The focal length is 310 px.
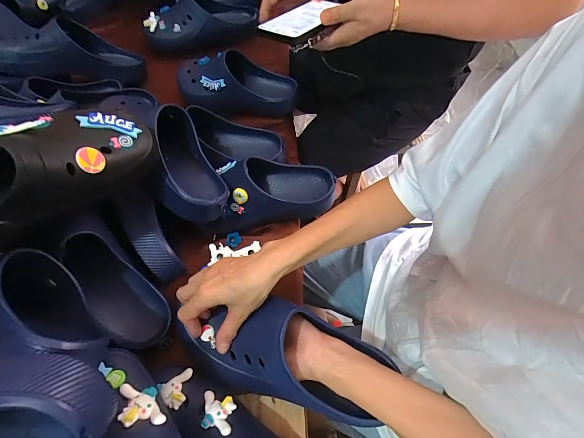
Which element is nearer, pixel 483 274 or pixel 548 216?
pixel 548 216

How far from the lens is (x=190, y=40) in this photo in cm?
76.4

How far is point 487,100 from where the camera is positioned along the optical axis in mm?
291

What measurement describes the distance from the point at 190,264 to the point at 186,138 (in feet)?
0.69

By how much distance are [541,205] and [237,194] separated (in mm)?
365

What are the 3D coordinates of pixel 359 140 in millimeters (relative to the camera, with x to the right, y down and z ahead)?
(148, -172, 674)

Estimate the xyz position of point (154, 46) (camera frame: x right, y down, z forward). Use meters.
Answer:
(-0.361, -0.454, 0.805)

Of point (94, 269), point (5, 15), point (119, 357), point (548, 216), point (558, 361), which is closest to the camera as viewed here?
point (558, 361)

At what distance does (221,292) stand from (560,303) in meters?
0.29

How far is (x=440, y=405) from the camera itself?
317 millimetres

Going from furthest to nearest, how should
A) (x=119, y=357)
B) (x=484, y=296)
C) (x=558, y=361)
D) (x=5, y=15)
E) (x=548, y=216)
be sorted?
1. (x=5, y=15)
2. (x=119, y=357)
3. (x=484, y=296)
4. (x=548, y=216)
5. (x=558, y=361)

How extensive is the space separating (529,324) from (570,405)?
0.05m

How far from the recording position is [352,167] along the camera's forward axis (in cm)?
71.5

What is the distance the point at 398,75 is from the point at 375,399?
1.833 feet

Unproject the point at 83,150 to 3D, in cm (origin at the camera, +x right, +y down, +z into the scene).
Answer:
(-21.8, -7.2, 32.0)

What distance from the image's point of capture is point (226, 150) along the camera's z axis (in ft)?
1.97

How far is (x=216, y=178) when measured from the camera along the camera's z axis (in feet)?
1.57

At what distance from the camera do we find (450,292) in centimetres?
37.1

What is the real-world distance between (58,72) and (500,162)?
2.800 ft

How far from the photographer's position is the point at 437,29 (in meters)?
0.46

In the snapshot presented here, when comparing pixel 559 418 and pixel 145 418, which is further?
pixel 145 418

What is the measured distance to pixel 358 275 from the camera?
586mm
